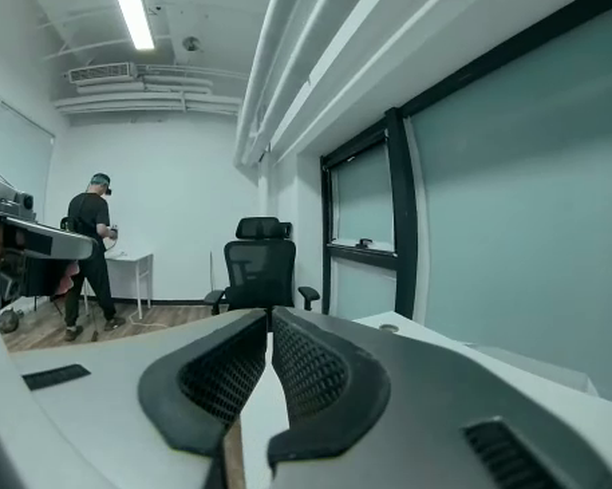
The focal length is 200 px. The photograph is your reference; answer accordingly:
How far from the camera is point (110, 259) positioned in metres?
1.771

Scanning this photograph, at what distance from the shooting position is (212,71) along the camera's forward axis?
1945mm

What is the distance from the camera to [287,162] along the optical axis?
2232 millimetres

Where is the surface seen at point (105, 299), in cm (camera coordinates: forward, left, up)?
(158.6, 213.5, -72.2)

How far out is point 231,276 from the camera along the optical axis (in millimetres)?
1471

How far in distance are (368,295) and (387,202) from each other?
0.741 m

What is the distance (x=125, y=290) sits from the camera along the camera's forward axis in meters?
2.227

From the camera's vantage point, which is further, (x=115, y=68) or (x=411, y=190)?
(x=115, y=68)

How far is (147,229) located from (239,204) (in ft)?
4.569

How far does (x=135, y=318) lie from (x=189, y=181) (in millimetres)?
2000

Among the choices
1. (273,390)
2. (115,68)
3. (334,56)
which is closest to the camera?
(273,390)

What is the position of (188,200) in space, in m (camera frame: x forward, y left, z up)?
(2.534, 1.683, 0.595)

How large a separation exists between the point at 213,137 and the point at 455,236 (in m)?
3.167

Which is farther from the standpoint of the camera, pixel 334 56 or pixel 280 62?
pixel 280 62

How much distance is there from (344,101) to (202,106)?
2259mm

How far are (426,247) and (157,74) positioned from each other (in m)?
3.584

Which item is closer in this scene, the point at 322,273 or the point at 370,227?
the point at 370,227

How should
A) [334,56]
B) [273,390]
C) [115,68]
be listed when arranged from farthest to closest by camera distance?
[115,68], [334,56], [273,390]

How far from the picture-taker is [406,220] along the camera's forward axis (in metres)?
1.136

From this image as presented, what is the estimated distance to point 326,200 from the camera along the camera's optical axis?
2.036 metres

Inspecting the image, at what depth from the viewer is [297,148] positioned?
6.217 ft

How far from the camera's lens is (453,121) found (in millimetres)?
840

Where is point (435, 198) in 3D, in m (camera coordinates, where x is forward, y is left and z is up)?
(1.042, -0.733, 0.227)
